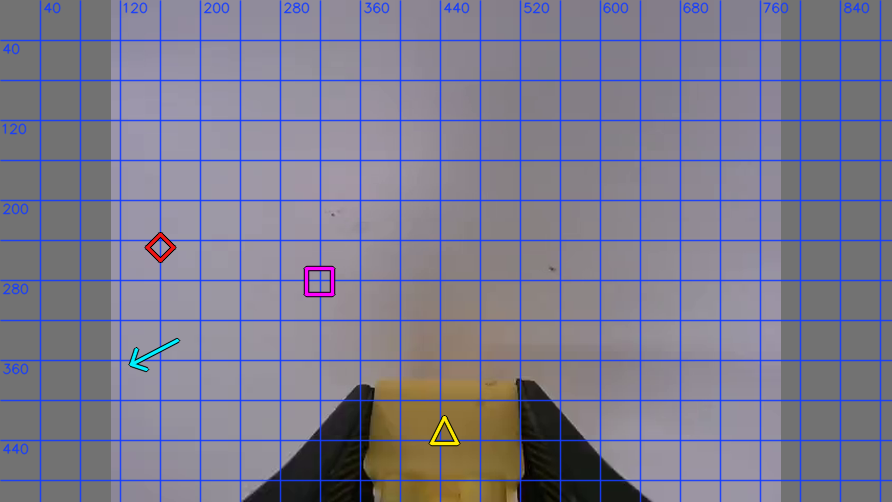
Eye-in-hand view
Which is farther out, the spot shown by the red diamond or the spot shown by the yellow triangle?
the spot shown by the red diamond

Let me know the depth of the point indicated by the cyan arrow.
13.5 cm

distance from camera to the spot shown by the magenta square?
12.0 cm

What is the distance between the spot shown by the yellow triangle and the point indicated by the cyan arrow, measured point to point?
11.6 cm

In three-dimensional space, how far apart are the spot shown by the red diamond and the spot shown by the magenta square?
4.9 cm

